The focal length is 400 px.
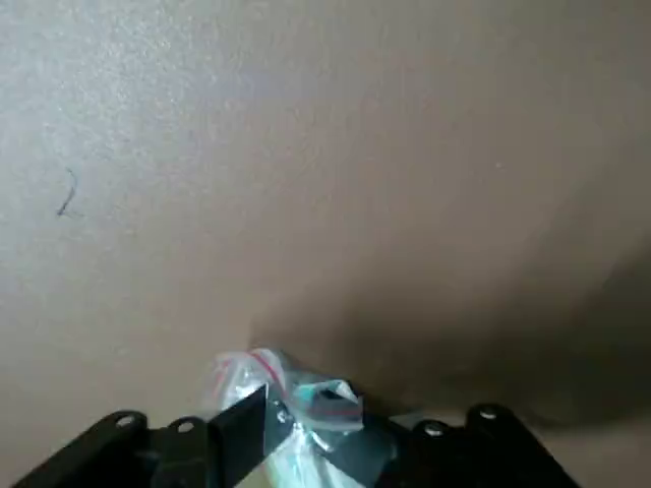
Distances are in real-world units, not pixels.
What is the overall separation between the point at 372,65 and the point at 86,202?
0.306 ft

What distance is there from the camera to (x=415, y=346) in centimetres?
12.0

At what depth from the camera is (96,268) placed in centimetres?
13.4

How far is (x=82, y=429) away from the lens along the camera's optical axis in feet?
0.696

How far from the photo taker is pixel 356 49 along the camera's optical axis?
3.07 inches

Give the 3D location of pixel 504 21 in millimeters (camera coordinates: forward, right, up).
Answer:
(70, 32, 40)

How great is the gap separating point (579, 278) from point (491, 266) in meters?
0.020

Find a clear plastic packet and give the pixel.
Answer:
(300, 447)

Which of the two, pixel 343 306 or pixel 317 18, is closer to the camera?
pixel 317 18

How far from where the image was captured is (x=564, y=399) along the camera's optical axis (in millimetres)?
119

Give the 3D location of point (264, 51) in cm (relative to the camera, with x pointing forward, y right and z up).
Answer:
(8.2, -1.3, 4.1)

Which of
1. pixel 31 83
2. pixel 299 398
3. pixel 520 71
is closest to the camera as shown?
pixel 520 71

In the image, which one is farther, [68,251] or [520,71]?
[68,251]

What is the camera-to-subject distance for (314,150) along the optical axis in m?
0.092

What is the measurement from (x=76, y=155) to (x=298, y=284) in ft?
0.235

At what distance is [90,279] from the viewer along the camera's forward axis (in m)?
0.138

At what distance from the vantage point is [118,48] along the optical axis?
0.089 meters
